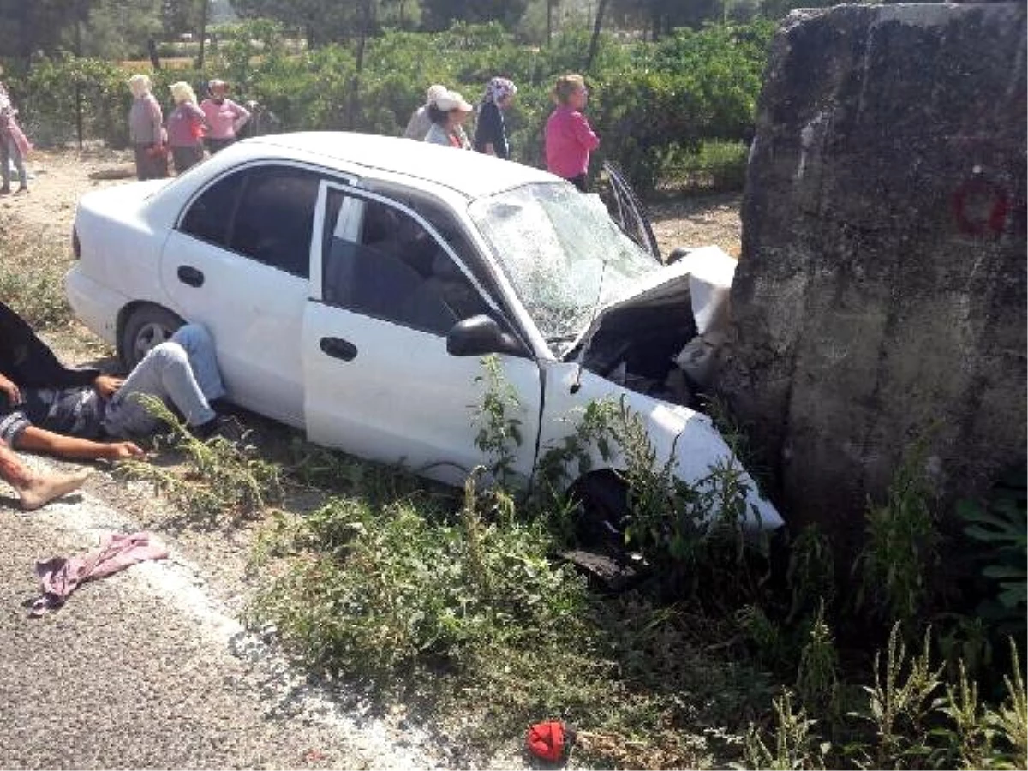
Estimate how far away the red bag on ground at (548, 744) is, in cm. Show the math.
Endpoints: (550, 720), (550, 763)
Real size ≈ 13.8 cm
Size in the image = 763 − 720 = 43 px
Focal length ≈ 1040 px
Depth = focal length × real size / size in the image = 1040 × 13.8 / 43 = 333.8 cm
